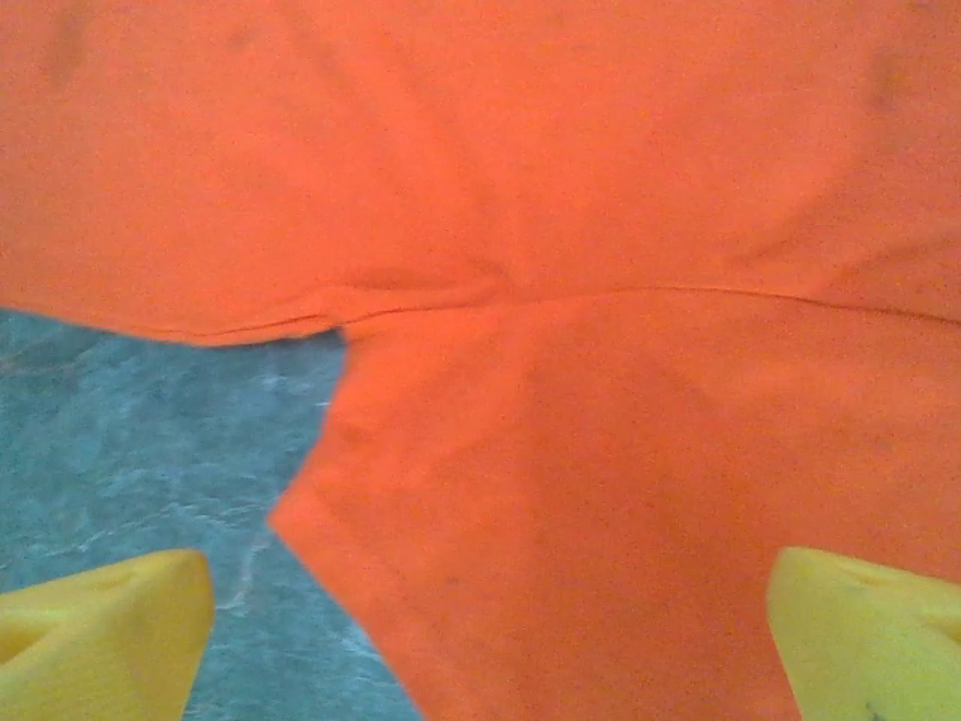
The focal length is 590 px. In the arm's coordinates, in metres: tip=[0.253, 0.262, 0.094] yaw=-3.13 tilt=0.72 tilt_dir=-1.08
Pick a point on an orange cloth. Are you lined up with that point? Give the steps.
Orange cloth: pixel (628, 251)
Spot straight below the gripper: (591, 524)
Gap right in the image ≈ 0.013 m
Gap up in the image ≈ 0.078 m
Image right, in the arm's axes = (cos(yaw), sin(yaw)) = (cos(-3.13), sin(-3.13)) = (-1.000, -0.012)
Image up, in the arm's axes = (-sin(yaw), cos(yaw)) = (0.012, -1.000)
Move = gap right × image right + gap up × image up = 0.013 × (-1.000, -0.012) + 0.078 × (0.012, -1.000) = (-0.012, -0.078) m
Target = tip + move = (0.253, 0.262) + (-0.012, -0.078) = (0.241, 0.184) m
Length of the move = √((-0.012)² + (-0.078)²) = 0.079 m
Lined up (within 0.02 m)? 0.079 ≥ 0.02, so no
